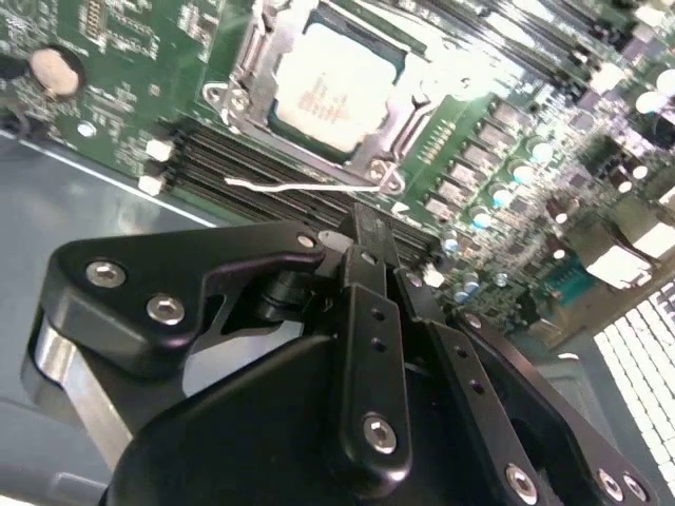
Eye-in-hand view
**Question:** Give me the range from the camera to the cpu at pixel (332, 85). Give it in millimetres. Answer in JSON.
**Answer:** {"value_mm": 175}

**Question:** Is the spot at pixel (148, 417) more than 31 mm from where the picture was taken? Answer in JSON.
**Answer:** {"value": true}

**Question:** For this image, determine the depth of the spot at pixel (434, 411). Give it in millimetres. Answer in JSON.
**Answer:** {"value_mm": 85}

